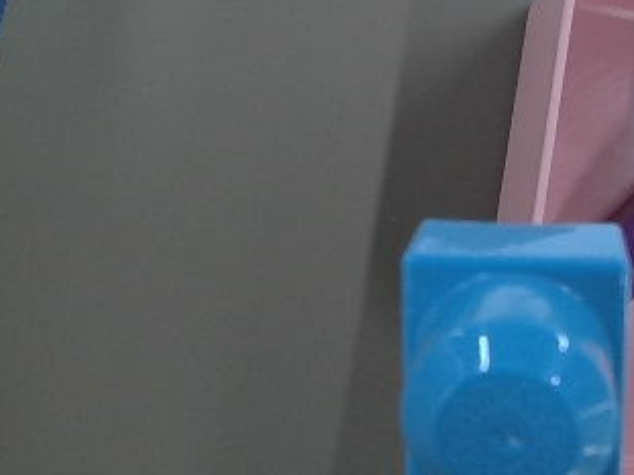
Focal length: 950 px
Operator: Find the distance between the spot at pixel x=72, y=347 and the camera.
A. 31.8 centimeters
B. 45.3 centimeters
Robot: B
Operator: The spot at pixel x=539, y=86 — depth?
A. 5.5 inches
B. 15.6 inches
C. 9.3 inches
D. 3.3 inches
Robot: B
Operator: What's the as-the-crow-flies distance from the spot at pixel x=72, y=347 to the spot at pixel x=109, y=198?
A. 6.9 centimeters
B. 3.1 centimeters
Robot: A
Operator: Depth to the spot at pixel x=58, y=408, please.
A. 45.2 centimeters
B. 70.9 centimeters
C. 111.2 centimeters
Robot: A
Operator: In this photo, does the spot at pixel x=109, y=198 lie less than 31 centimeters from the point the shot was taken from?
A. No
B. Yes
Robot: A
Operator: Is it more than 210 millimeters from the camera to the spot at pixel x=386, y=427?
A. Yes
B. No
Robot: A
